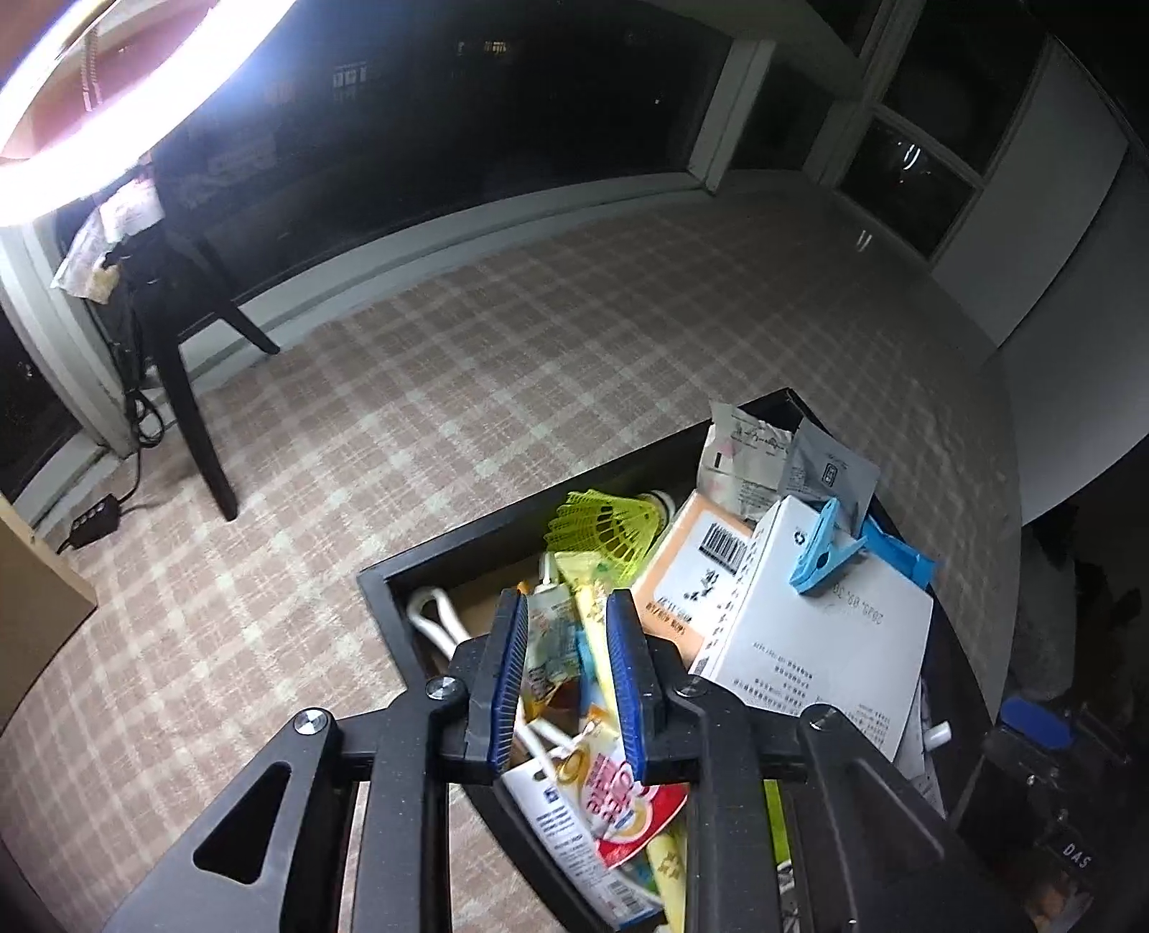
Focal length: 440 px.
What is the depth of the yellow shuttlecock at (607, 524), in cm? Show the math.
Physical size ≈ 5.0 cm
Opposite edges: (564, 501), (652, 549)
Apparent size = √((652 − 564)² + (549 − 501)²) = 100 px
Depth = focal length × physical size / apparent size = 440 × 5.0 / 100 = 22.0 cm
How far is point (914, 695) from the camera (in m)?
0.153
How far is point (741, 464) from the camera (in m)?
0.259
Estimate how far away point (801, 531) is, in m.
0.189
